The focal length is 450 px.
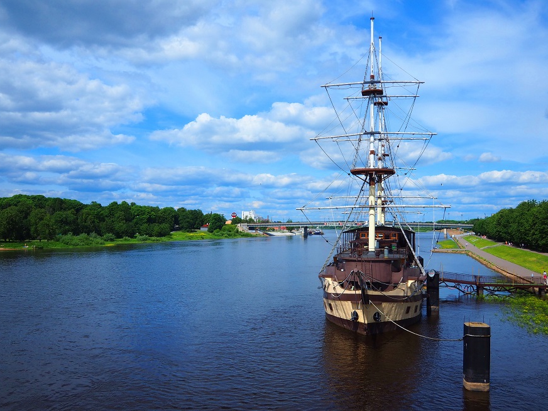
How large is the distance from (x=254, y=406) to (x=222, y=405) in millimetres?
1847

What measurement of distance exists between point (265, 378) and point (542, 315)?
31.5 meters

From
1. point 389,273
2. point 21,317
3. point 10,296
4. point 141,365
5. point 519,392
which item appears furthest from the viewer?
point 10,296

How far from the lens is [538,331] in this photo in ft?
129

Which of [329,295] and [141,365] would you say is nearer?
[141,365]

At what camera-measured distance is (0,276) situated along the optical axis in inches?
2857

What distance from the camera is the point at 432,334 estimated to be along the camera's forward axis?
40298mm

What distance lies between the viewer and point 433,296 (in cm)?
4858

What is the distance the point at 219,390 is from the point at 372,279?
53.3 ft

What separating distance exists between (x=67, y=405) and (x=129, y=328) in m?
16.7

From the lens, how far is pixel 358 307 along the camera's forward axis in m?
37.0

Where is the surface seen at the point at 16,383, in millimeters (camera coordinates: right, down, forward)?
(-16518, 11414, 28493)

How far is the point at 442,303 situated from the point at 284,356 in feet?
96.7

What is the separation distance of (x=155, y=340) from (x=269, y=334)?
9.84 m

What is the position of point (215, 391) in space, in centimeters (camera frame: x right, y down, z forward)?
(-357, 1143, 2740)

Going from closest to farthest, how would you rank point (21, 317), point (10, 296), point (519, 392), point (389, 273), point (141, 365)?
point (519, 392) → point (141, 365) → point (389, 273) → point (21, 317) → point (10, 296)

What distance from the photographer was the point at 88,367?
103ft

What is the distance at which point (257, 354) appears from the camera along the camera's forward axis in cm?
3393

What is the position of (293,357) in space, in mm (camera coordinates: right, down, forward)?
(1486, 11406, 33313)

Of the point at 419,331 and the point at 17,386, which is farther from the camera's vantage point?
the point at 419,331

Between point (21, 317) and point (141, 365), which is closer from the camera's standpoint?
point (141, 365)

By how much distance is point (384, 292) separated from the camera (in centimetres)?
3748

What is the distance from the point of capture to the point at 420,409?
81.7 feet
